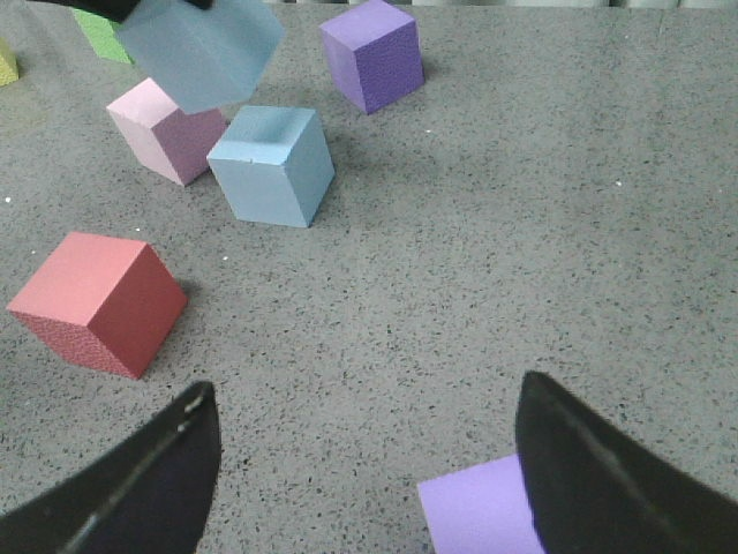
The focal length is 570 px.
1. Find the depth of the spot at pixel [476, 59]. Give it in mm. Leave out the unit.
512
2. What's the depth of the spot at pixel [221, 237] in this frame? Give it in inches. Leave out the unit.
16.6
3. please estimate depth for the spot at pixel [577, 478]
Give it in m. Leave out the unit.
0.087
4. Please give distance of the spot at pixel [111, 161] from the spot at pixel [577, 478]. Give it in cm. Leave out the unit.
51.3
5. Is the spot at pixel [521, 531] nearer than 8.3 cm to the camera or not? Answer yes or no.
no
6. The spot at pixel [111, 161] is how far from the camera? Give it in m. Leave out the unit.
0.512
